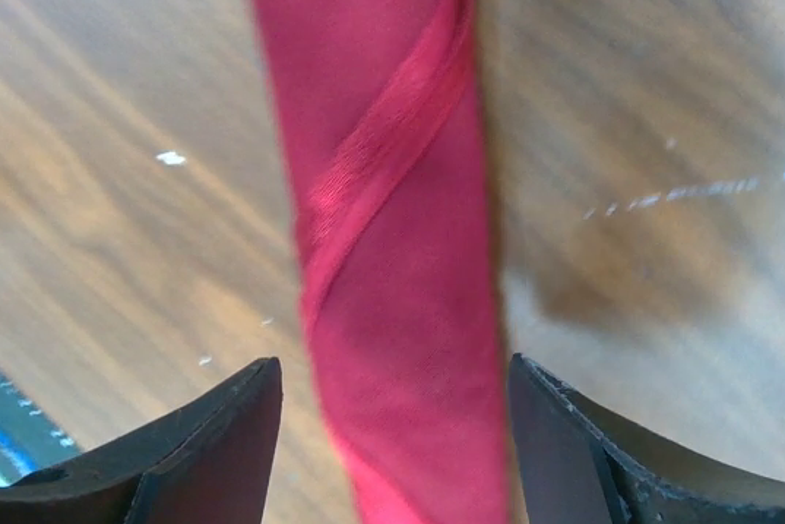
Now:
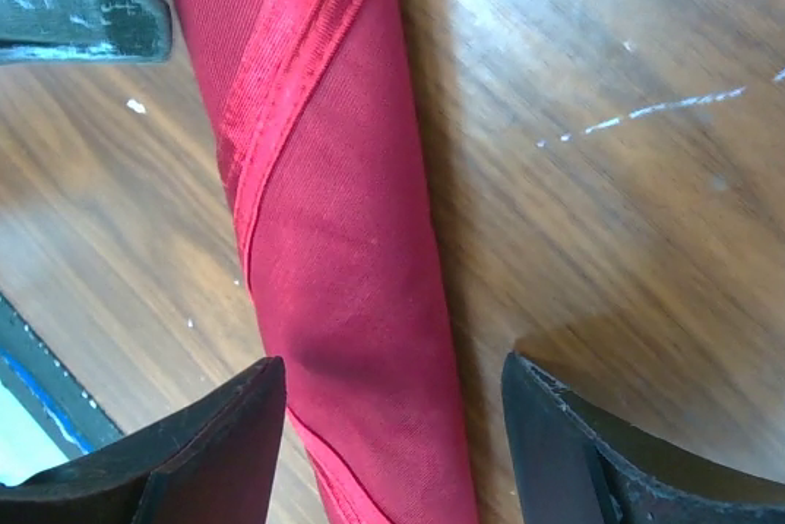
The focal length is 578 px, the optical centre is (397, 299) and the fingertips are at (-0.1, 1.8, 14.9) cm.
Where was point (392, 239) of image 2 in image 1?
[453, 293]
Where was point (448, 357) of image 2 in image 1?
[494, 387]
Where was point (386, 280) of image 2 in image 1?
[444, 325]
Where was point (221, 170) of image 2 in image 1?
[300, 231]
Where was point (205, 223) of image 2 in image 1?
[237, 267]
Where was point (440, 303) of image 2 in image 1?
[491, 343]
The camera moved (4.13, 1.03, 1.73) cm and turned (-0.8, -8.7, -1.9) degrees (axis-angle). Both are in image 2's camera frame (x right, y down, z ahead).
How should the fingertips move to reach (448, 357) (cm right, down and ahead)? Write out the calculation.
Match in image 1: (494, 387)
Lens distortion: small
With the camera's turn undone = (494, 387) rotated by (0.8, 8.7, 1.9) degrees = (584, 387)
Parallax in x = 584 − 448 = 136 px
Pixels from centre = 584 − 397 = 187 px
Depth = (focal length × move right − pixels from centre × move ahead) / parallax = (578 × 4.13 − 187 × 1.73) / 136 = (2387.14 − 323.51) / 136 = 2063.63 / 136 = 15.2 cm
Right of the camera = (x − centre x) × depth / focal length = (448 − 397) × 15.2 / 578 = 1.3 cm
Down from the camera = (y − centre y) × depth / focal length = (357 − 299) × 15.2 / 578 = 1.5 cm
From the fingertips = (right, down, depth) − fingertips = (1.3, 1.5, 15.2) − (-0.1, 1.8, 14.9) = (1.4, -0.3, 0.3) cm
Between the fingers? yes
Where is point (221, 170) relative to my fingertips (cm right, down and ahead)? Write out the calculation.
Match in image 1: (300, 231)
Lens distortion: small
With the camera's turn undone = (300, 231) rotated by (0.8, 8.7, 1.9) degrees = (391, 222)
Parallax in x = 391 − 221 = 170 px
Pixels from centre = 391 − 397 = -6 px
Depth = (focal length × move right − pixels from centre × move ahead) / parallax = (578 × 4.13 − (-6) × 1.73) / 170 = (2387.14 − (-10.38)) / 170 = 2397.52 / 170 = 14.1 cm
Right of the camera = (x − centre x) × depth / focal length = (221 − 397) × 14.1 / 578 = -4.3 cm
Down from the camera = (y − centre y) × depth / focal length = (170 − 299) × 14.1 / 578 = -3.1 cm
From the fingertips = (right, down, depth) − fingertips = (-4.3, -3.1, 14.1) − (-0.1, 1.8, 14.9) = (-4.2, -4.9, -0.8) cm
Between the fingers? no
